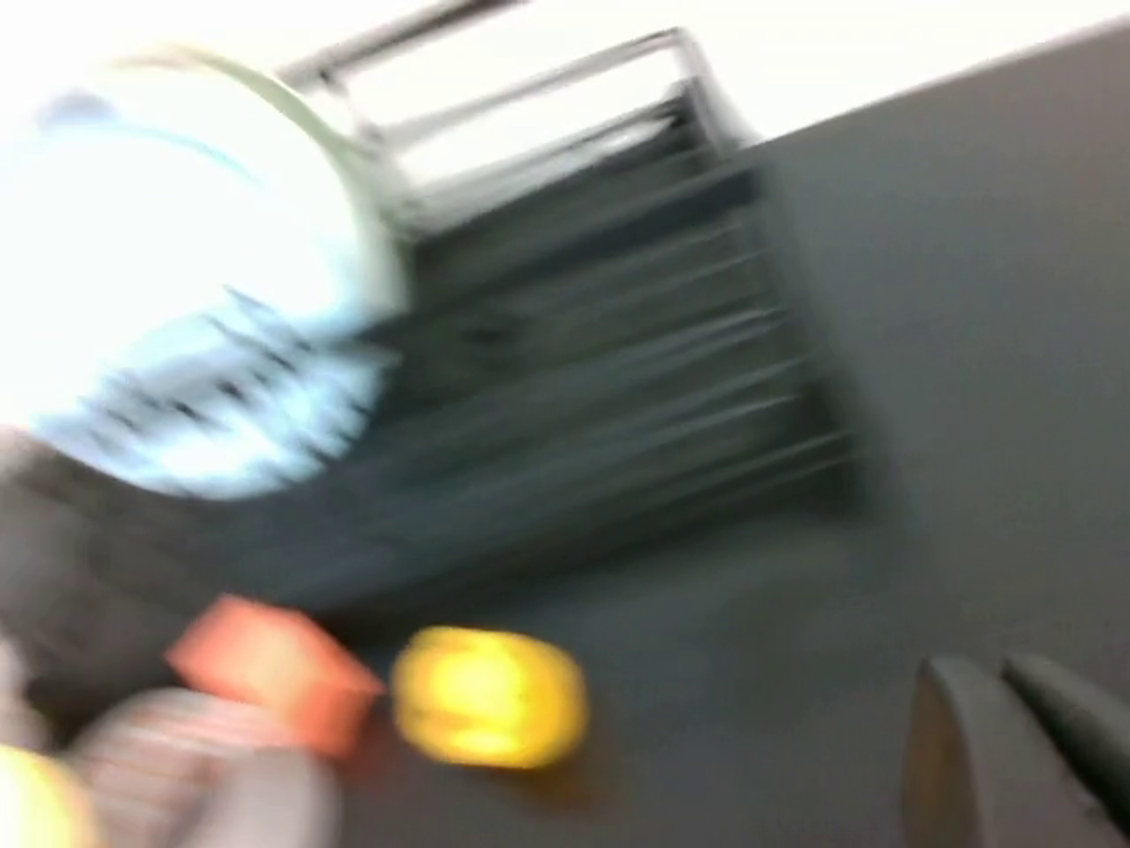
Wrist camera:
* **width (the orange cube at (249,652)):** 40 mm
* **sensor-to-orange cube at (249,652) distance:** 437 mm
